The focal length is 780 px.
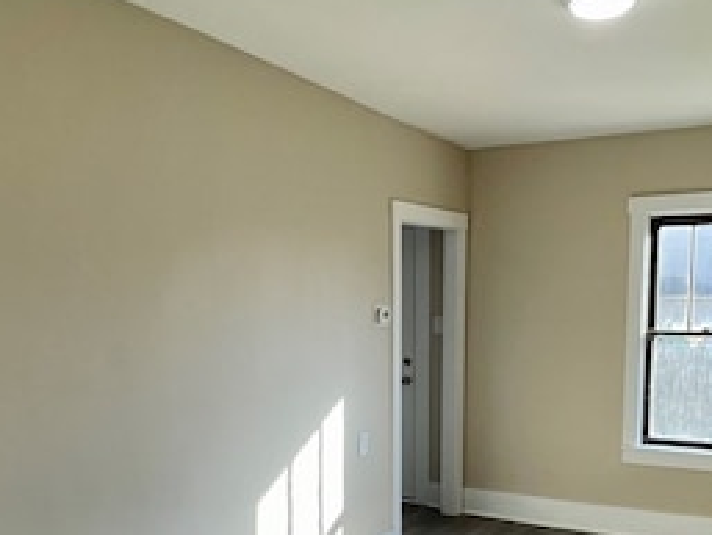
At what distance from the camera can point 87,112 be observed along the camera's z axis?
264 centimetres

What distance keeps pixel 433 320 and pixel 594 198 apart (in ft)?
4.30

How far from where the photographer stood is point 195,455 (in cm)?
294

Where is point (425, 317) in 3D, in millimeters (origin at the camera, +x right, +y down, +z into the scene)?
(491, 370, 5316)

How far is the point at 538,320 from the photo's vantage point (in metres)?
4.89

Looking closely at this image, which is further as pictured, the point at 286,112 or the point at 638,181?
the point at 638,181

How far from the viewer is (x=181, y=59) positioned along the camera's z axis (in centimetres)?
301

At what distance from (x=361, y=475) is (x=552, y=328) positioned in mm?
1638

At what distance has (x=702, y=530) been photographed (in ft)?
14.1

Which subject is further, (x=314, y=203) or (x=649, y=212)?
(x=649, y=212)

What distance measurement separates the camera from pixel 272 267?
339cm

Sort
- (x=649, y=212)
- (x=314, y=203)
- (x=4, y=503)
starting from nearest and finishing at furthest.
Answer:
(x=4, y=503) < (x=314, y=203) < (x=649, y=212)

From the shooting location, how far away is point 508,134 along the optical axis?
4.73 m

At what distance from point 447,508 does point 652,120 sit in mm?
2751

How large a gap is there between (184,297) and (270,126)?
2.93ft

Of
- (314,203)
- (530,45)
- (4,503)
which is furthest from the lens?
(314,203)

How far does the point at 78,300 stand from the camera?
2.54 m

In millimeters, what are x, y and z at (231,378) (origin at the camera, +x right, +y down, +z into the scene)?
(-486, 462, 3131)

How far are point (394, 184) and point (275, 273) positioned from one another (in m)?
1.21

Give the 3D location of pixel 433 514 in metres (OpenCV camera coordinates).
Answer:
(0.54, 1.71, 5.13)

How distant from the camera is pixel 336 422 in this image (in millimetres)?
3784

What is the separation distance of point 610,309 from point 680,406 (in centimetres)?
72

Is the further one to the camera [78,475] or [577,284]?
[577,284]
